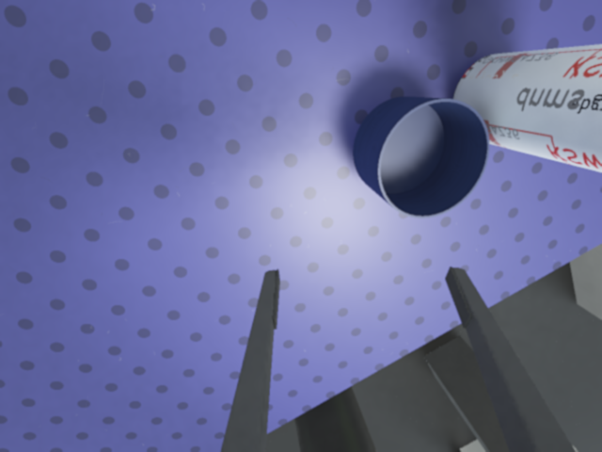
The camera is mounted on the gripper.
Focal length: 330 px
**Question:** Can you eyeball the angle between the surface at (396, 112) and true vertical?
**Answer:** 1°

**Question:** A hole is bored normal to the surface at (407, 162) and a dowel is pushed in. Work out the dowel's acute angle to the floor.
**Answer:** 90°

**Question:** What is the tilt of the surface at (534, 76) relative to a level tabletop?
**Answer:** 90°

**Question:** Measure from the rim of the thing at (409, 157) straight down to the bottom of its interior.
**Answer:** 1.6 inches

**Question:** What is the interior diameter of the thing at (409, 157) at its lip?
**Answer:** 2.5 inches

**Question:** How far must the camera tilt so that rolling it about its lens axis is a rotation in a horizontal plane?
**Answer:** 26°

